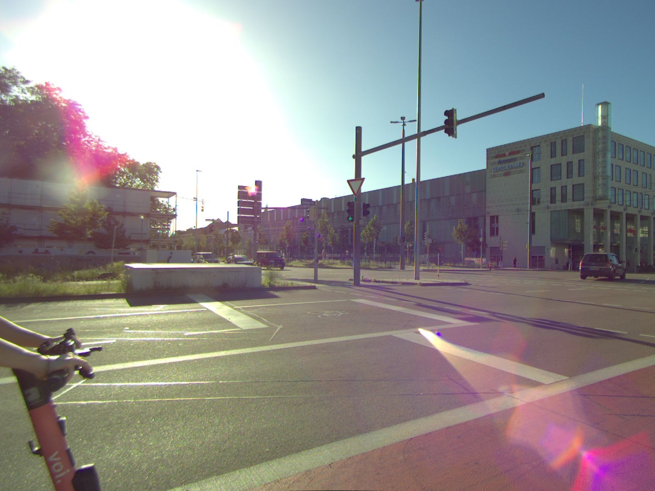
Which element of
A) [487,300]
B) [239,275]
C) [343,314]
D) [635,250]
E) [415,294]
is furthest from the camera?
[635,250]

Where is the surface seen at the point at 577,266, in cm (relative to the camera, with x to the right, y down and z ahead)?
(1511, 121, 2393)

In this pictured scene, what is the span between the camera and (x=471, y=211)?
7594 cm

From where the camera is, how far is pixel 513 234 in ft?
225

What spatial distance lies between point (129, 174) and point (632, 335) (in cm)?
6849

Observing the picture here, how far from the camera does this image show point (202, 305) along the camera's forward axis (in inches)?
377

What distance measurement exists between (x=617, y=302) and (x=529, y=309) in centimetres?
390

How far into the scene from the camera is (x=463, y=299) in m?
11.4

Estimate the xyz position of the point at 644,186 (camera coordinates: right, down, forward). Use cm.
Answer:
(5546, -989, 6915)

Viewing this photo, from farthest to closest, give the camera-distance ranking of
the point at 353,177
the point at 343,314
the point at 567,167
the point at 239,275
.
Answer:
the point at 567,167 > the point at 353,177 > the point at 239,275 > the point at 343,314

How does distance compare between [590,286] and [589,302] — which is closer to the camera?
[589,302]

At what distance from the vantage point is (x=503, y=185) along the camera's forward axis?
231ft

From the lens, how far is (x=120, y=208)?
4415 cm

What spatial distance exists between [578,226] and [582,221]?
16.1 feet

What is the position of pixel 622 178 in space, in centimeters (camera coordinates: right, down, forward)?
(4815, -1059, 6474)

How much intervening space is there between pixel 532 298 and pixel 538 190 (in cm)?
6097

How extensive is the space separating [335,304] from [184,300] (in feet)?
12.7

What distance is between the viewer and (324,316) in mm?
8361

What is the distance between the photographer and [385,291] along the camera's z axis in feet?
43.4

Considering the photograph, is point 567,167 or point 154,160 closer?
point 567,167

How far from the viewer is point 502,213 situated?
231 feet

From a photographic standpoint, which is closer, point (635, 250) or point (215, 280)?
point (215, 280)

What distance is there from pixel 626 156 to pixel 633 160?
2.42 metres
